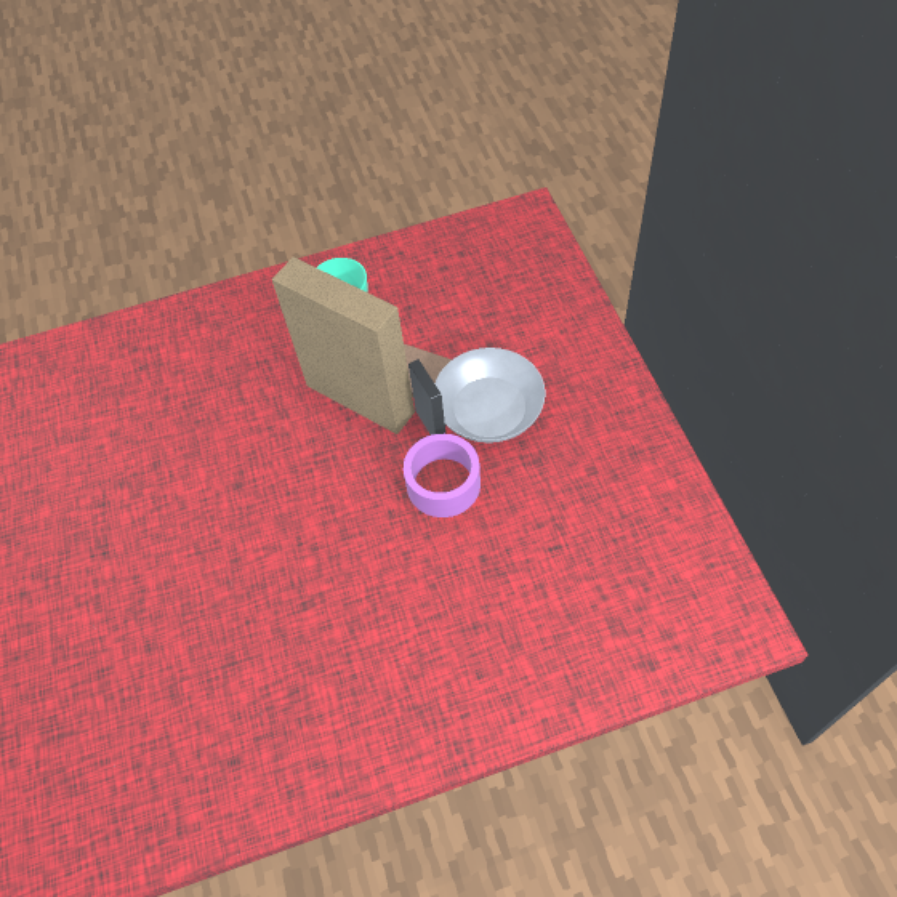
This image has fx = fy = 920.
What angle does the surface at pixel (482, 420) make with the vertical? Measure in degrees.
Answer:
90
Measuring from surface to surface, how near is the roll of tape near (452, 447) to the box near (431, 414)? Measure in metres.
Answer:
0.012
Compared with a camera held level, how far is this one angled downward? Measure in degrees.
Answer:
59
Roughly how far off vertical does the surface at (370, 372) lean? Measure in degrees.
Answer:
0
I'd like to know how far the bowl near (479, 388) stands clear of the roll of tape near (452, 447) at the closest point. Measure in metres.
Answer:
0.010
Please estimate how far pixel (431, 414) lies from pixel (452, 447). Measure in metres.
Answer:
0.054
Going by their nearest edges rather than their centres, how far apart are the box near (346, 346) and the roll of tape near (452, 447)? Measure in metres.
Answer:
0.052
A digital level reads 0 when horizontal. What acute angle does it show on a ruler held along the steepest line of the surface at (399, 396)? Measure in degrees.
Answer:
90
